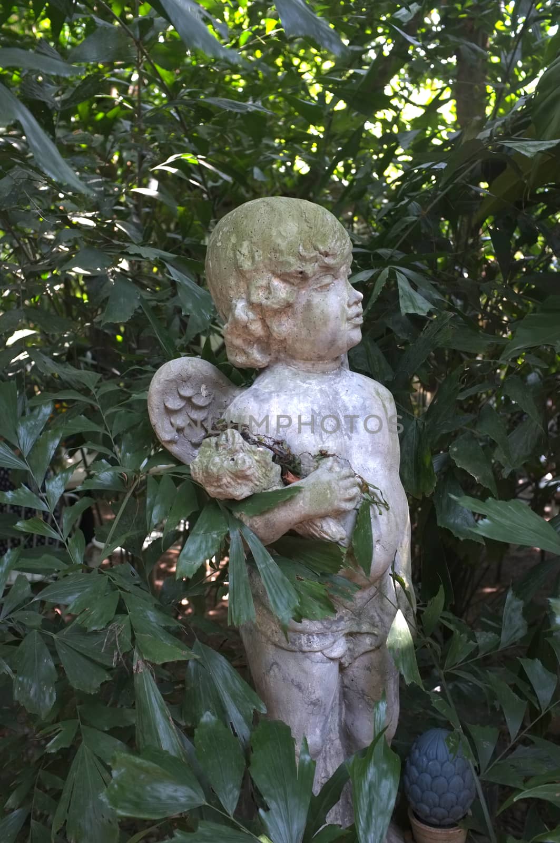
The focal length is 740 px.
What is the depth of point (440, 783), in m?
1.317
